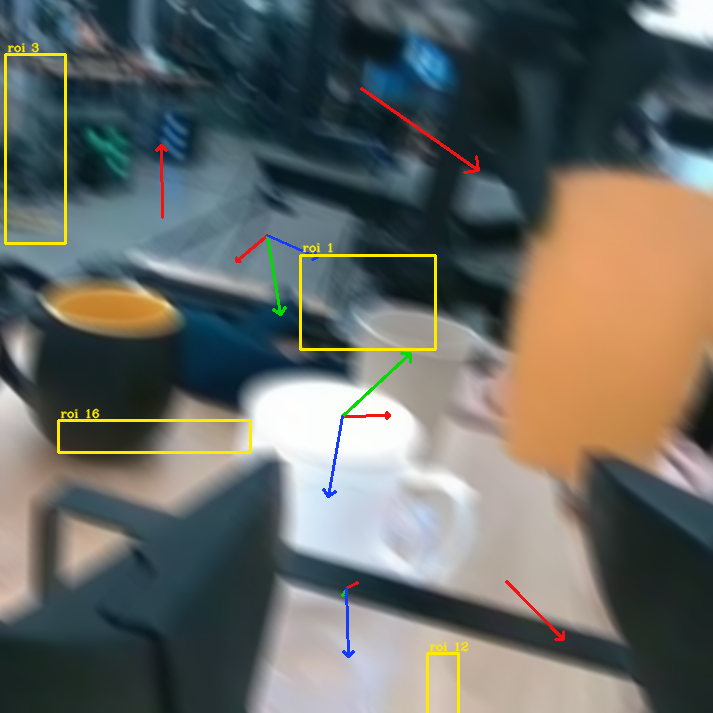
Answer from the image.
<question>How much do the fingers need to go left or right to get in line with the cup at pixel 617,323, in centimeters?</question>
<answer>7.1 cm right</answer>
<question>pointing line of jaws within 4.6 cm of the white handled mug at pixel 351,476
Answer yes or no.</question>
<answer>no</answer>
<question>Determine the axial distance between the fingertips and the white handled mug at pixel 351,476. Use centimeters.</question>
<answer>17.8 cm</answer>
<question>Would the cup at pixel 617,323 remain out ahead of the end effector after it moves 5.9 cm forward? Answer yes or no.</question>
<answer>yes</answer>
